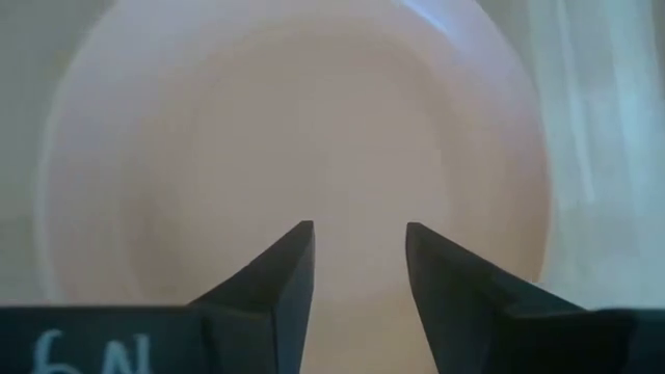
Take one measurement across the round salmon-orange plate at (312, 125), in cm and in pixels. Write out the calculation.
Real span ~ 27.0 cm
Edge pixels: (41, 187), (549, 187)
Span in pixels = 549 - 41 = 508 px
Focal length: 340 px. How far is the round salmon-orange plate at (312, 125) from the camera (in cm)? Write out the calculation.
Distance = focal length * real span / span in pixels = 340 * 27.0 / 508 = 18.1 cm
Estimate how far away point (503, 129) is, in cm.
22.0
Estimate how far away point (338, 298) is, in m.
0.19
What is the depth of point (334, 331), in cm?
18.8
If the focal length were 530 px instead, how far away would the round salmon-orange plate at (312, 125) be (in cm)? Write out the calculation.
Distance = focal length * real span / span in pixels = 530 * 27.0 / 508 = 28.2 cm
